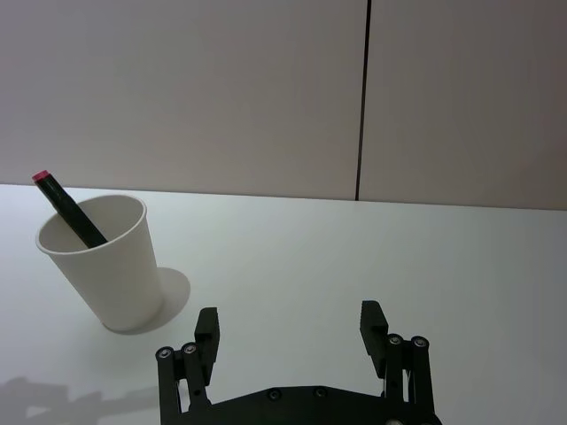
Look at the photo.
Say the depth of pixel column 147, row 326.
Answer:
Roughly 0.342 m.
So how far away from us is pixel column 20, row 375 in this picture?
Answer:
Roughly 0.309 m.
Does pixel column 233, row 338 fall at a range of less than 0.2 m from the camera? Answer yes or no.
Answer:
No.
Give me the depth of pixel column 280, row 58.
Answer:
Roughly 0.406 m.
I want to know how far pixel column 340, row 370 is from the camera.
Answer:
Roughly 0.296 m.
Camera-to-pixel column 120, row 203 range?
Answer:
Roughly 0.332 m.
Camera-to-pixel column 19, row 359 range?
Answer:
Roughly 0.323 m.
